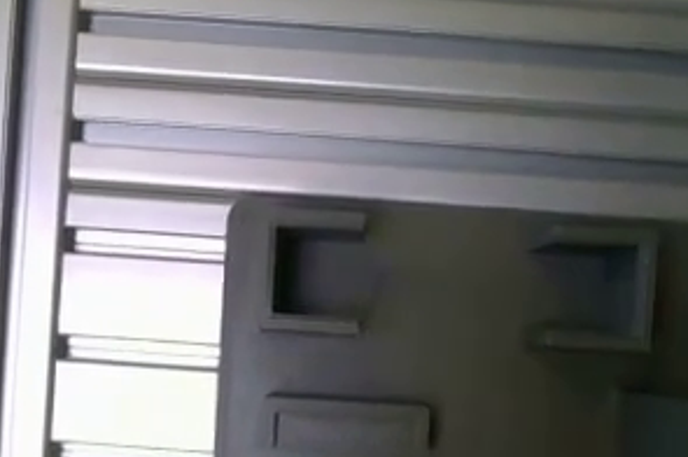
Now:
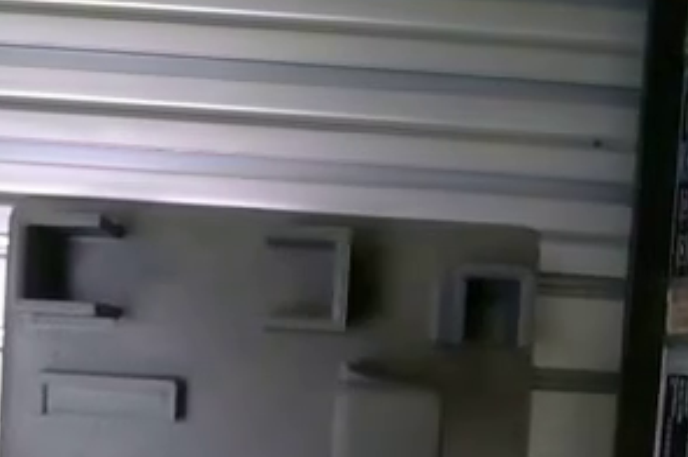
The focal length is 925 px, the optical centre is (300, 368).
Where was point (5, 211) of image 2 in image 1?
[222, 210]
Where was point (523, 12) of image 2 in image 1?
out of view
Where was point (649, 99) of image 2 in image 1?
out of view
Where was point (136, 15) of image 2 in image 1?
out of view
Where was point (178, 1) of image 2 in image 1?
out of view
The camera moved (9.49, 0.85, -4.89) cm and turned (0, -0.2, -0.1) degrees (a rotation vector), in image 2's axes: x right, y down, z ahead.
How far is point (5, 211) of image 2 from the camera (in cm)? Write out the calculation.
Same point in image 1: (222, 210)
Lens distortion: small
Without the rotation = (222, 210) rotated by (0, 0.2, 0.1) degrees = (226, 210)
Parallax in x = 226 - 5 = 221 px
Pixels from centre = 226 - 300 = -74 px
Depth = (focal length * move right - pixels from centre * move ahead) / parallax = (925 * 9.49 - (-74) * (-4.89)) / 221 = (8778.25 - 361.86) / 221 = 8416.39 / 221 = 38.1 cm
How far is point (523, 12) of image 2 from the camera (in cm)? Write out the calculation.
Same point in image 1: out of view, so can't triangulate
Depth ≈ 37.7 cm
